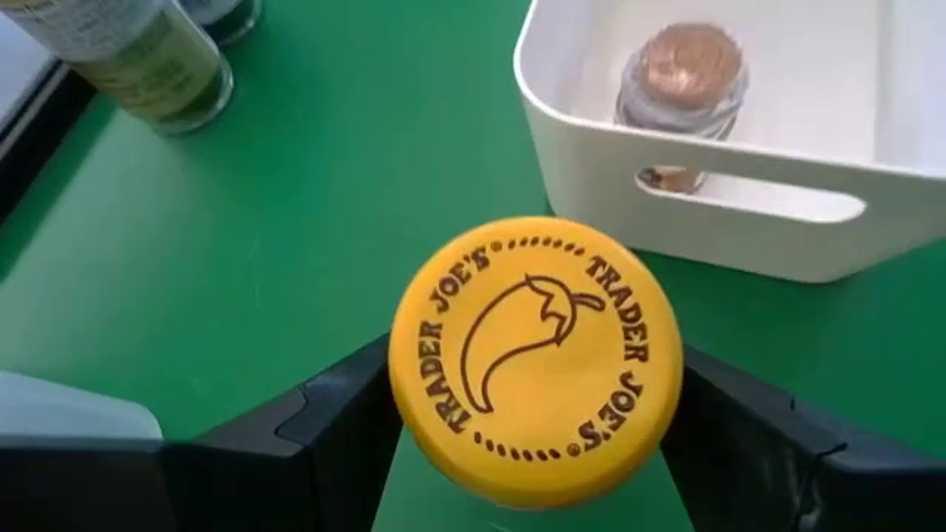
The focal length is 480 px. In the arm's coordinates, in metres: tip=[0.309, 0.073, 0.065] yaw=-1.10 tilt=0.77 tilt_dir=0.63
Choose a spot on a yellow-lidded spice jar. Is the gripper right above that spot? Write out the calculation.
Yellow-lidded spice jar: at (535, 359)
Going straight down, the gripper lands at: (521, 354)
Gap right in the image ≈ 0.004 m
Gap up in the image ≈ -0.009 m
Image right, in the arm's axes = (cos(yaw), sin(yaw)) = (cos(-1.10), sin(-1.10)) = (0.454, -0.891)
Image up, in the arm's axes = (-sin(yaw), cos(yaw)) = (0.891, 0.454)
Move = gap right · image right + gap up · image up = 0.004 · (0.454, -0.891) + (-0.009) · (0.891, 0.454) = (-0.006, -0.008) m
Target = tip + move = (0.309, 0.073) + (-0.006, -0.008) = (0.303, 0.065) m
Length of the move = √((-0.006)² + (-0.008)²) = 0.010 m
Lined up (within 0.02 m)? 0.010 < 0.02, so yes
